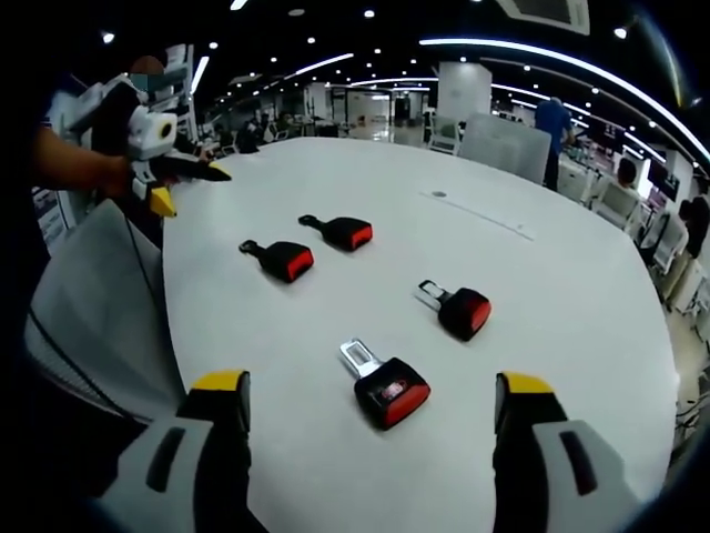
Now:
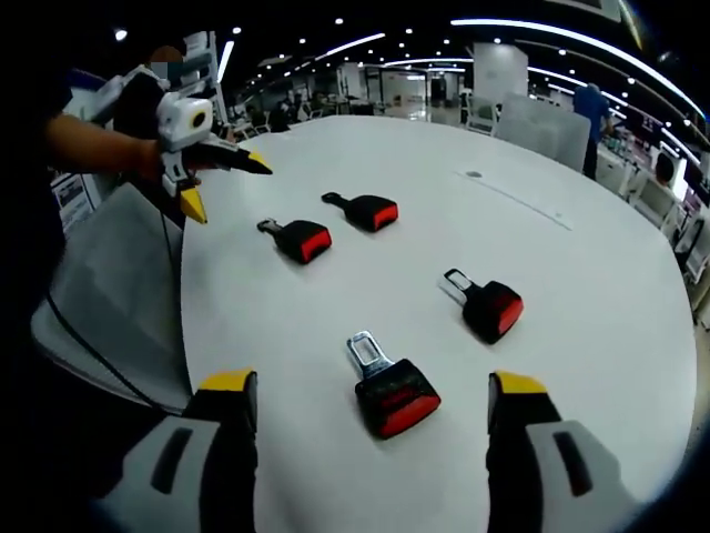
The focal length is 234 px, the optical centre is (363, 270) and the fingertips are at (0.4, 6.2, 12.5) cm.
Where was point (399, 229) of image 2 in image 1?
[374, 248]
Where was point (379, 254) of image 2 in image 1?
[358, 271]
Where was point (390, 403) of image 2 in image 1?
[387, 396]
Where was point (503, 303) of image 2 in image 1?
[473, 306]
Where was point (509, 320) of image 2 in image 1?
[480, 319]
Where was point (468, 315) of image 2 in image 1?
[443, 319]
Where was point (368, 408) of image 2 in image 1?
[366, 402]
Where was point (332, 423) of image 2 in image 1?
[330, 421]
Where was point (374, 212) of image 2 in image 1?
[351, 233]
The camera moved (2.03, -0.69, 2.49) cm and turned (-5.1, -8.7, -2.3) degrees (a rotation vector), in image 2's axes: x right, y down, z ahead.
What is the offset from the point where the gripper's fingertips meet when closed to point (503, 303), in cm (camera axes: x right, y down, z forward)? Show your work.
In image 1: (473, 306)
Lens distortion: too large to triangulate
Depth by eye ~ 17.6 cm
Right of the camera ~ 12.1 cm
Down from the camera ~ 2.8 cm
From the fingertips = (right, down, depth) - fingertips = (12.1, 2.8, 17.6) - (0.4, 6.2, 12.5) = (11.7, -3.4, 5.1) cm
If I closed now, would that point be between the fingertips? no
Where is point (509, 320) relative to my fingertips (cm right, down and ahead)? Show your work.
In image 1: (480, 319)
Lens distortion: too large to triangulate
Depth by eye ~ 17.1 cm
Right of the camera ~ 12.7 cm
Down from the camera ~ 4.3 cm
From the fingertips = (right, down, depth) - fingertips = (12.7, 4.3, 17.1) - (0.4, 6.2, 12.5) = (12.3, -1.9, 4.6) cm
If I closed now, would that point be between the fingertips? no
